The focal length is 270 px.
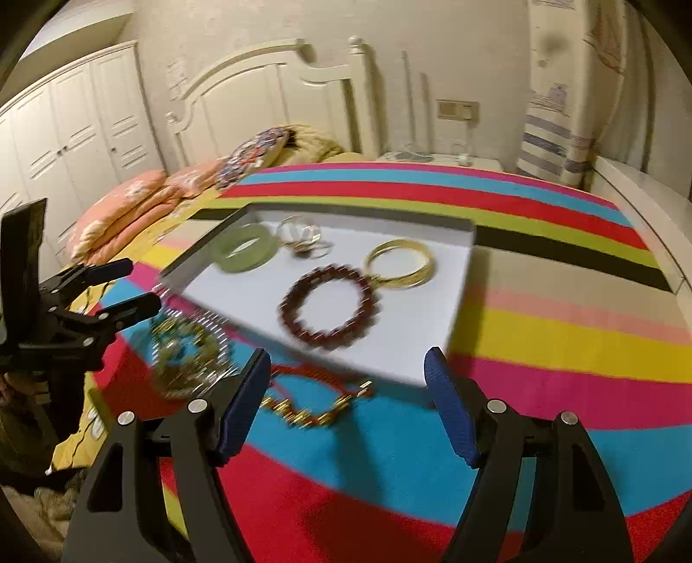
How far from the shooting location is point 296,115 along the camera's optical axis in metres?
1.091

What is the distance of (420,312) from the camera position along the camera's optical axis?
7.60 inches

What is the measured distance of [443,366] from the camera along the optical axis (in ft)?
0.324

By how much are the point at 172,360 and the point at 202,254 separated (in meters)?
0.147

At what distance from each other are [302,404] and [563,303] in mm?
220

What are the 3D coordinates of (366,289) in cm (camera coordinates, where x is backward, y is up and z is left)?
(-20.6, -0.2, -1.4)

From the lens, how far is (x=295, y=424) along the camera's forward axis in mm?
145

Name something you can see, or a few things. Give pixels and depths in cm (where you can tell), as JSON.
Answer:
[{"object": "gold knot bracelet", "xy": [303, 243]}, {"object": "white headboard", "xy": [268, 95], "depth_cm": 105.5}, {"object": "dark red bead bracelet", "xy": [329, 340]}, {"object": "red cord bracelet", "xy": [312, 416]}, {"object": "gold bangle", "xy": [400, 283]}, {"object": "green jade bangle", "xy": [242, 265]}]

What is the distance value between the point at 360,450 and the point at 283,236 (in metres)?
0.252

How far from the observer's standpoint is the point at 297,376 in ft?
0.561

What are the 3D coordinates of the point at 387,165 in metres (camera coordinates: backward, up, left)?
(-0.471, 0.231, -0.075)

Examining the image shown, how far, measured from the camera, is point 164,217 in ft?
3.466

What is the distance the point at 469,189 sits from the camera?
34.9 centimetres

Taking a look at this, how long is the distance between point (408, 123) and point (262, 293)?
1.063 metres

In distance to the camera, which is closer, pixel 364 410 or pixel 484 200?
pixel 364 410

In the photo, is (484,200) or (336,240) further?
(484,200)

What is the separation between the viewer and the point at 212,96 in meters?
1.142
